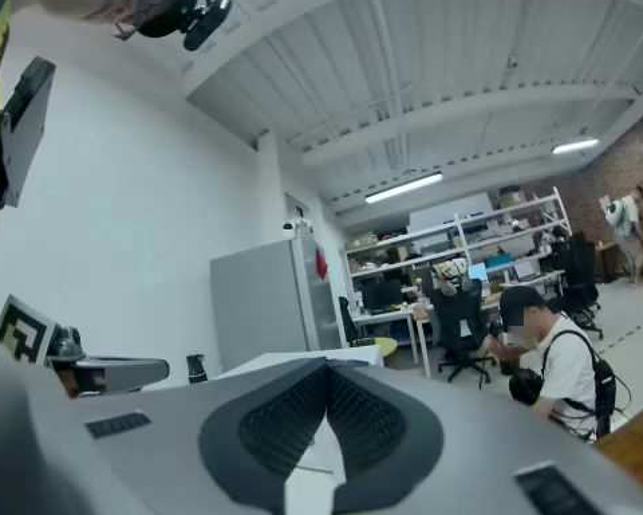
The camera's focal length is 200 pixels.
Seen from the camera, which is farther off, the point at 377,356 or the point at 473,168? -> the point at 473,168
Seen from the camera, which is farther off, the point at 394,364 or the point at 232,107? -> the point at 394,364
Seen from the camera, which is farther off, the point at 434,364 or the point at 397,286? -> the point at 397,286
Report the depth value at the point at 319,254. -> around 3.6 ft
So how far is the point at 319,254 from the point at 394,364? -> around 7.5 ft
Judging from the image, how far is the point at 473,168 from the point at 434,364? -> around 10.7 ft
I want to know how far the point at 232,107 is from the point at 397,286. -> around 9.7 ft
